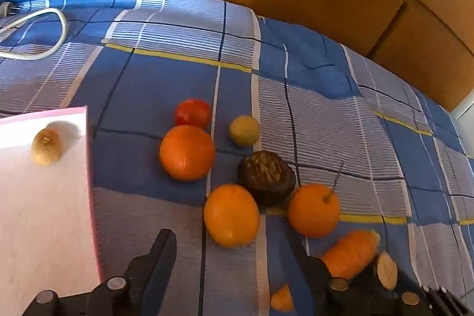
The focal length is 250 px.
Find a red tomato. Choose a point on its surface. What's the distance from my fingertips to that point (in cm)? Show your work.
Where the fingertips would meet: at (226, 234), depth ≈ 13.1 cm
Red tomato: at (193, 113), depth ≈ 19.0 cm
Forward = object depth - fingertip depth = 19.0 - 13.1 = 5.9 cm
Right of the fingertips ≈ -2.6 cm
Down from the fingertips ≈ -7.7 cm
Total distance = √(forward² + right² + down²) = √(5.9² + (-2.6)² + (-7.7)²) = 10.0 cm
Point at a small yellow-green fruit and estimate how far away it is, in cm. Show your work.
Position in the image: (244, 130)
Edge pixels: (233, 119), (256, 142)
Size in the image = √((256 - 233)² + (142 - 119)²) = 33 px
Real size ≈ 2.7 cm
Depth = focal length · real size / size in the image = 250 · 2.7 / 33 = 20.5 cm
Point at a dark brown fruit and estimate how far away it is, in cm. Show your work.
Position in the image: (267, 176)
Edge pixels: (247, 156), (286, 199)
Size in the image = √((286 - 247)² + (199 - 156)²) = 58 px
Real size ≈ 4.3 cm
Depth = focal length · real size / size in the image = 250 · 4.3 / 58 = 18.5 cm
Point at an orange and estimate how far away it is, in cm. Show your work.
Position in the image: (231, 216)
Edge pixels: (223, 184), (239, 247)
Size in the image = √((239 - 223)² + (247 - 184)²) = 65 px
Real size ≈ 4.0 cm
Depth = focal length · real size / size in the image = 250 · 4.0 / 65 = 15.4 cm
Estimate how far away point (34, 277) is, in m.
0.11
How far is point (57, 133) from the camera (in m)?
0.15
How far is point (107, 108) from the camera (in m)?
0.19
